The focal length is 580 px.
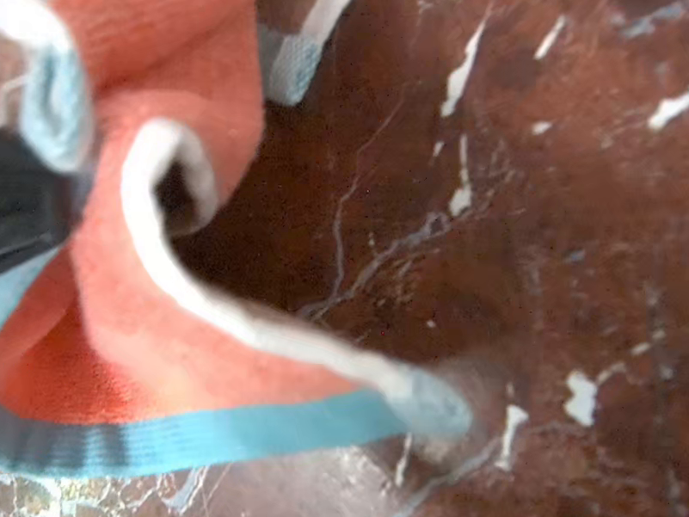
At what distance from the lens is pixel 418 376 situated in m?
0.129

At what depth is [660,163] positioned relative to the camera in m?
0.113

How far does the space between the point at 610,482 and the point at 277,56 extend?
106 mm

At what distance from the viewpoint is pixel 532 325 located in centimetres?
12.2

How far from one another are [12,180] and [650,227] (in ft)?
0.342

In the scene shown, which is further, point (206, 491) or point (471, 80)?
point (206, 491)

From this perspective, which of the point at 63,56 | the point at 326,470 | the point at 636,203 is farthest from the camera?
the point at 326,470

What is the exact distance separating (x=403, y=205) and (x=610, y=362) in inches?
1.81

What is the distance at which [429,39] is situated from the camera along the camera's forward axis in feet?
0.414

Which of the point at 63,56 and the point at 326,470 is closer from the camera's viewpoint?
the point at 63,56

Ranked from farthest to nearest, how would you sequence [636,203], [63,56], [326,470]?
[326,470] → [636,203] → [63,56]

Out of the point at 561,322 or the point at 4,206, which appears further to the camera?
the point at 561,322

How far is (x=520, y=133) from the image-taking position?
0.396ft

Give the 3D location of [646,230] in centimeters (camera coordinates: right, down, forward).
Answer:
(5.0, -0.5, 11.4)

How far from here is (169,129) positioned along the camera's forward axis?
0.081 metres

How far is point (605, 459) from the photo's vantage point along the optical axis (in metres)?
0.118

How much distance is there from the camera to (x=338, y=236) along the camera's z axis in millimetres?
136

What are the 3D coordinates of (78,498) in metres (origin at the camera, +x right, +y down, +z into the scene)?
(-0.086, 0.072, 0.174)

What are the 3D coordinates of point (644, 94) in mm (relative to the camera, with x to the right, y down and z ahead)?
(49, -27, 113)

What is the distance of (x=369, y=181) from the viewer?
13.2 centimetres

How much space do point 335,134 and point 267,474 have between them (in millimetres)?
80

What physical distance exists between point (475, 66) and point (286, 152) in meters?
0.044

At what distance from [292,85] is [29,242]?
7.8cm
